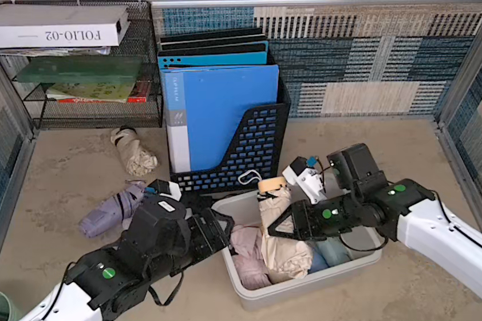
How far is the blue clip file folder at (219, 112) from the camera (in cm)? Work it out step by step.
True span ≈ 21.7 cm
Endpoints: (219, 65), (219, 160)
Span in the image = 160 − 65 = 95 px
Focal length ≈ 430 px
Distance from the camera = focal length × true span ÷ span in the image = 430 × 21.7 ÷ 95 = 98.2 cm
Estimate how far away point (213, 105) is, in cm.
92.8
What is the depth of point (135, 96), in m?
1.012
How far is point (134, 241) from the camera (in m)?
0.561
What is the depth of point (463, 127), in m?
1.191
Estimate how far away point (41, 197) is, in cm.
108.5
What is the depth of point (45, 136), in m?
1.242
